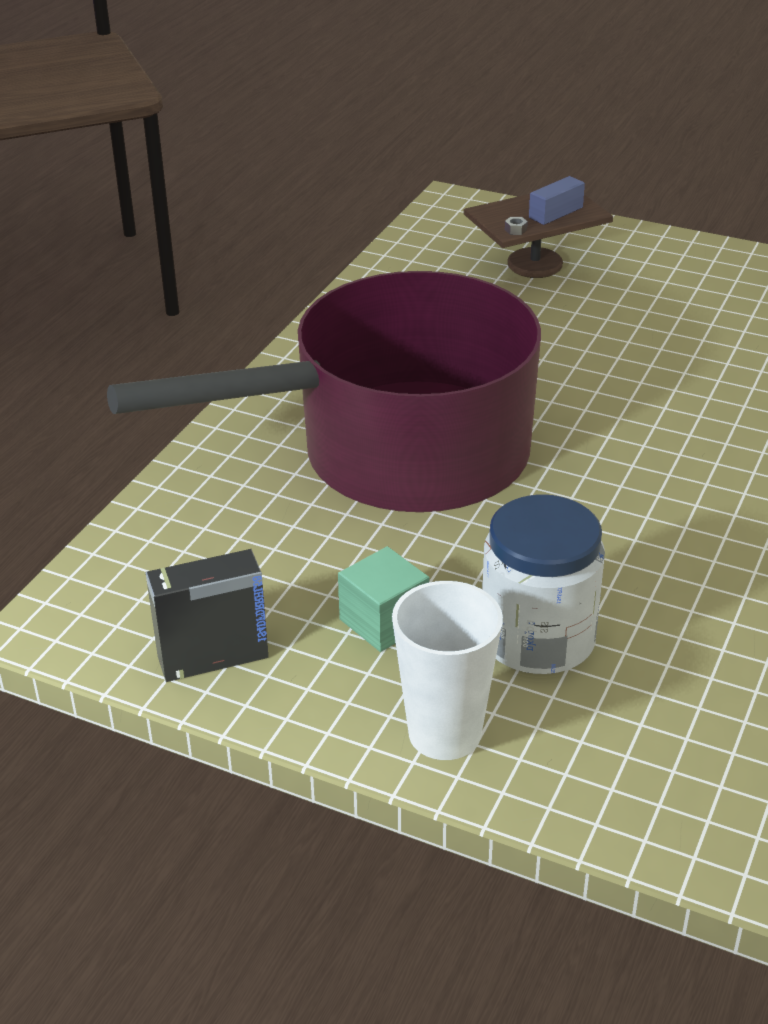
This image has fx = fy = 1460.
**Depth of the box seen at <208, 614> from the viewer (millimetres)? Reply in plain English.**
Seen from the camera, the box seen at <208, 614> lies at a depth of 1013 millimeters.

**For the block seen at <556, 200> and the cup seen at <444, 677>, which is farther from the camera? Reply in plain English.**
Depth comparison of the block seen at <556, 200> and the cup seen at <444, 677>: the farther is the block.

**Point <395, 429> is how far from the camera (millimetres)? Reply in plain English.**
The camera sees point <395, 429> at a depth of 1141 millimeters.

**Give me the depth of point <411, 426>. I need it in millimetres. Reply in plain English.**
The range from the camera to point <411, 426> is 1137 millimeters.

**Who is nearer to the camera, the nut seen at <516, 225> or point <197, 721>? Reply in plain English.**
The nut seen at <516, 225> and point <197, 721> differ in depth, and the closer of them is point <197, 721>.

**So which is further, point <509, 447> or point <211, 575>? Reply in plain English.**
For point <509, 447> versus point <211, 575>, the deeper object is point <509, 447>.

